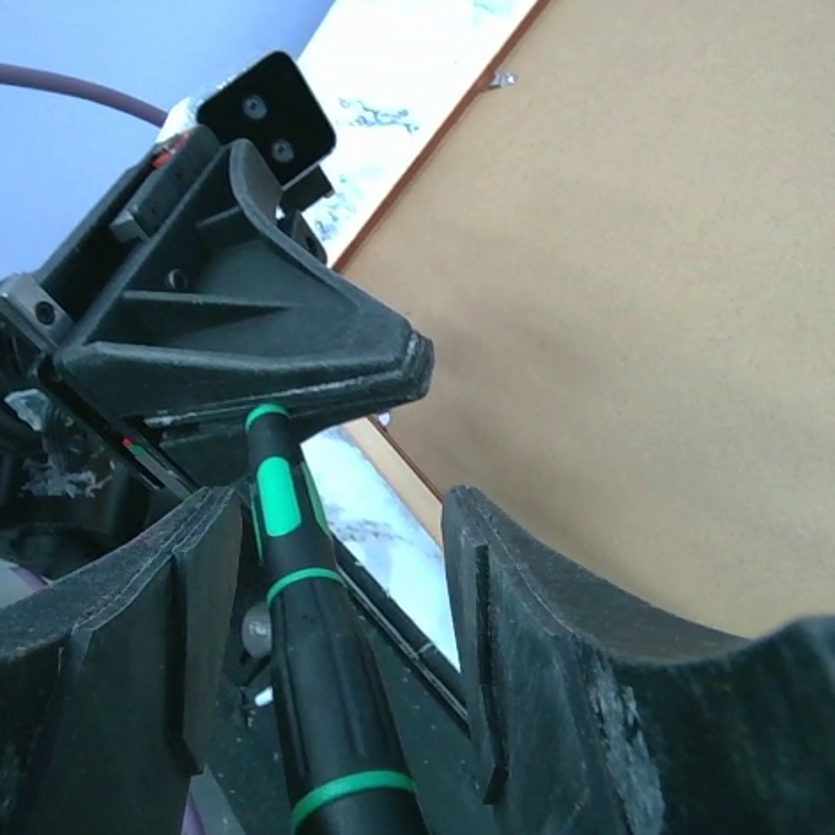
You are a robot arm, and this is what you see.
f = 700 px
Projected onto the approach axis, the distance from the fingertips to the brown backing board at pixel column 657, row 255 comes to 0.17 m.
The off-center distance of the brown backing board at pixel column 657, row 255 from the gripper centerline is 0.14 m to the right.
